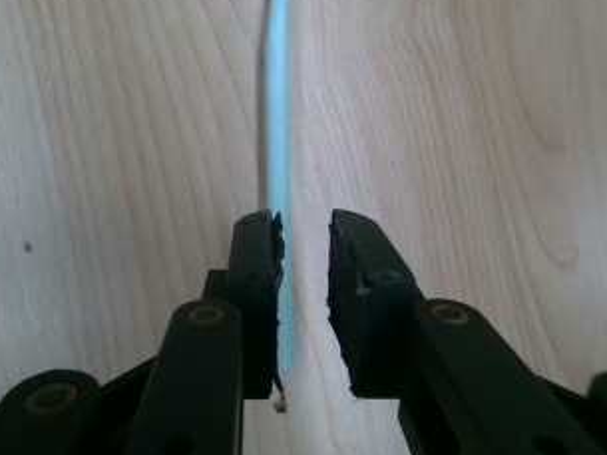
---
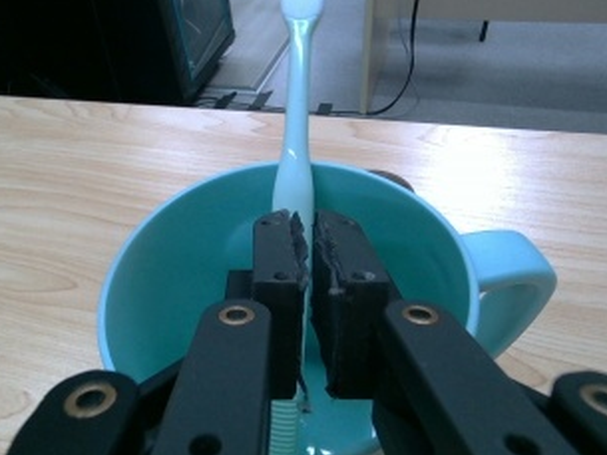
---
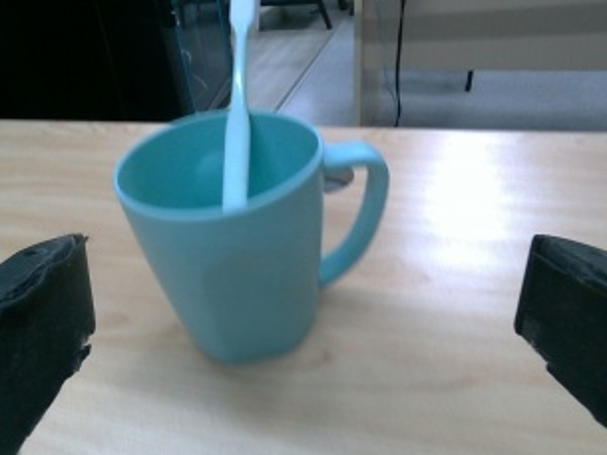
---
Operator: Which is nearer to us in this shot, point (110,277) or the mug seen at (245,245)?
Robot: The mug seen at (245,245)
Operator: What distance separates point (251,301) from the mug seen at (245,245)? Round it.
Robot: 3 centimeters
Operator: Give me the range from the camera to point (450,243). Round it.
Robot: 27 centimeters
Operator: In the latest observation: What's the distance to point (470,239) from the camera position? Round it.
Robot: 27 centimeters
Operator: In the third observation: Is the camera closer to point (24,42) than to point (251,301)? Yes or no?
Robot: No
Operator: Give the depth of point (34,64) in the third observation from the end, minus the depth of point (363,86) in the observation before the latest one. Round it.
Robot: -133 centimeters
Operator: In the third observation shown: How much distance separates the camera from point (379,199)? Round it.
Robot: 21 centimeters
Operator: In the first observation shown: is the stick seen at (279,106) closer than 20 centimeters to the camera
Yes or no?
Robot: Yes
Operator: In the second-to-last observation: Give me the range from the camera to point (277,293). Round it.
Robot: 8 centimeters
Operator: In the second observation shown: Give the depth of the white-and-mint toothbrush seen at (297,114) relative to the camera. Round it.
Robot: 12 centimeters
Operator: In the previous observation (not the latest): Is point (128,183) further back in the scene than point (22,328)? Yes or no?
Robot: Yes
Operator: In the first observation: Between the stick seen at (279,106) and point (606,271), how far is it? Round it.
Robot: 13 centimeters
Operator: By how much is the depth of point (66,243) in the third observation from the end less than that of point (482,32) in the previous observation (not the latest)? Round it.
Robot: 178 centimeters
